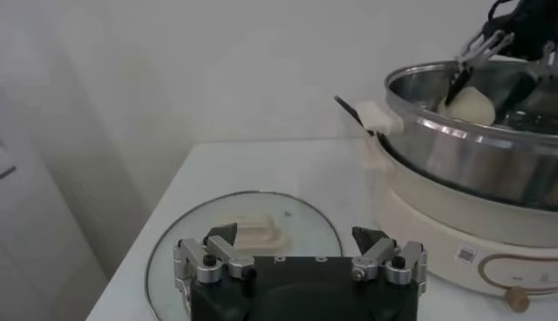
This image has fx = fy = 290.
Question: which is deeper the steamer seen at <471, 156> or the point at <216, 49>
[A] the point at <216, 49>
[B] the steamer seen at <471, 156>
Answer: [A] the point at <216, 49>

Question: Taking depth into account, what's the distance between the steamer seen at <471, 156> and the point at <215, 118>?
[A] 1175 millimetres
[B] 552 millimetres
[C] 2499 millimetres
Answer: [B] 552 millimetres

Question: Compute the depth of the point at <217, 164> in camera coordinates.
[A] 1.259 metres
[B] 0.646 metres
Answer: [B] 0.646 metres

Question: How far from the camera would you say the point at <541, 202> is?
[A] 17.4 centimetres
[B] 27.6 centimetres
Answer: [B] 27.6 centimetres

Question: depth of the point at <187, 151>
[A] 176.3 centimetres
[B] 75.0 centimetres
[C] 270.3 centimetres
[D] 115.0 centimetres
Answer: [B] 75.0 centimetres

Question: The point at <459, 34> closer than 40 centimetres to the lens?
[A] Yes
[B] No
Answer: [B] No

